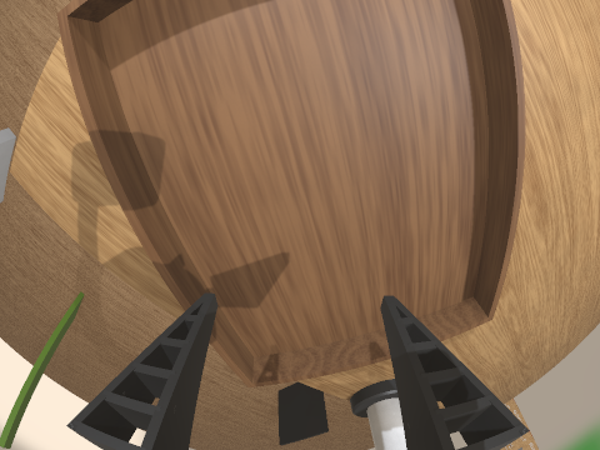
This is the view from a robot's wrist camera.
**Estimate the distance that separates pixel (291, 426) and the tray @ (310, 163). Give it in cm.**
213.2 cm.

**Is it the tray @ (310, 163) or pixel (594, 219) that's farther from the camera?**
Pixel (594, 219).

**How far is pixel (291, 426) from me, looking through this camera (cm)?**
162.7 cm.

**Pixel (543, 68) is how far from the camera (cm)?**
12.5 cm.

